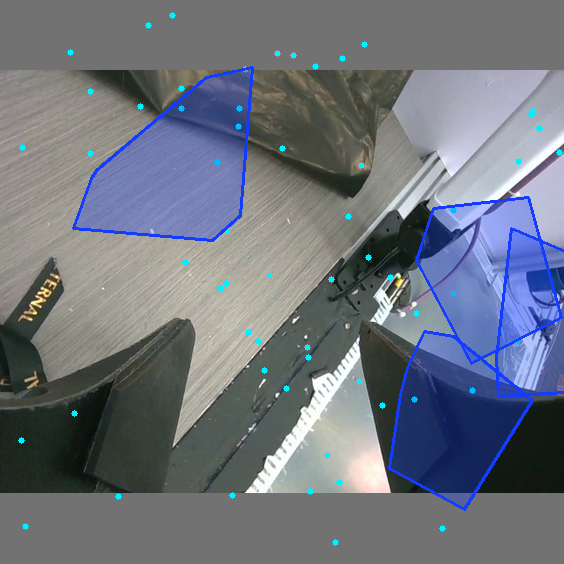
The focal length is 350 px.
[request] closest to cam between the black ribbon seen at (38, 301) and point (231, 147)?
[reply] From the camera's viewpoint, the closer of the black ribbon seen at (38, 301) and point (231, 147) is the black ribbon seen at (38, 301).
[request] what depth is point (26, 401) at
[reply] The estimated depth of point (26, 401) from the camera is 6.3 centimeters.
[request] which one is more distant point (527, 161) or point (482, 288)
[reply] Comparing how far point (527, 161) and point (482, 288) are from the camera, the farther is point (482, 288).
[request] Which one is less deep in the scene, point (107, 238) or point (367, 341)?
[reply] Of point (107, 238) and point (367, 341), the lower depth value goes to point (367, 341).
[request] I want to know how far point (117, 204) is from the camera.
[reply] The estimated depth of point (117, 204) from the camera is 36.3 centimeters.
